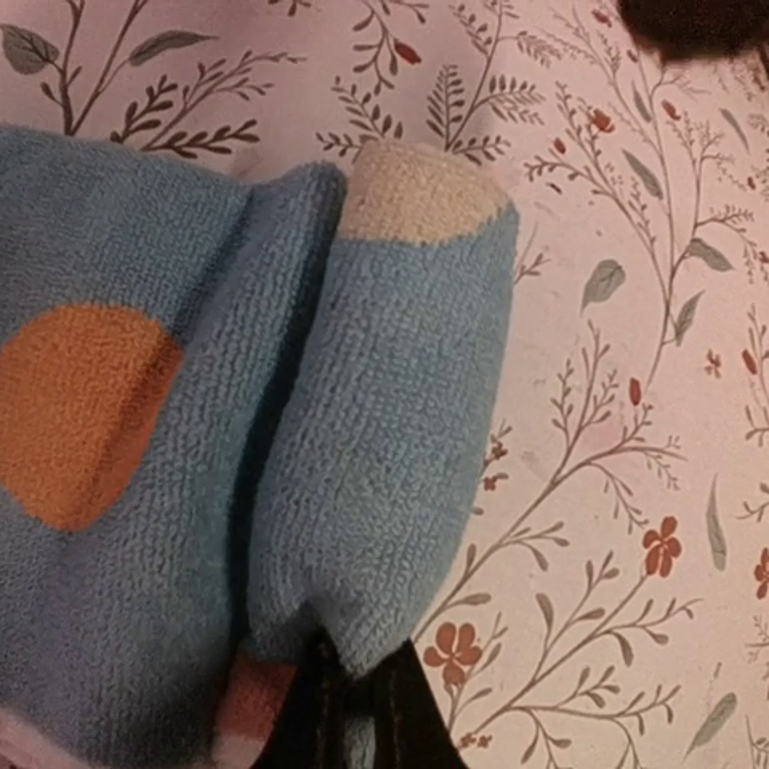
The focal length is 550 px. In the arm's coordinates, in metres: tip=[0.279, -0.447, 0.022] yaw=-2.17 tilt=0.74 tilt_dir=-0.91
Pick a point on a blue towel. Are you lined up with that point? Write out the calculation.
Blue towel: at (172, 404)
Going straight down, the gripper lands at: (359, 653)
Gap right in the image ≈ -0.035 m
Gap up in the image ≈ 0.044 m
Image right, in the arm's axes = (cos(yaw), sin(yaw)) = (cos(-2.17), sin(-2.17)) = (-0.564, -0.826)
Image up, in the arm's axes = (-sin(yaw), cos(yaw)) = (0.826, -0.564)
Move = gap right * image right + gap up * image up = -0.035 * (-0.564, -0.826) + 0.044 * (0.826, -0.564) = (0.056, 0.004) m
Goal = tip + move = (0.279, -0.447) + (0.056, 0.004) = (0.335, -0.443) m
Distance to move = sqrt(0.056^2 + 0.004^2) = 0.056 m
Lined up (within 0.02 m)? 0.056 >= 0.02, so no
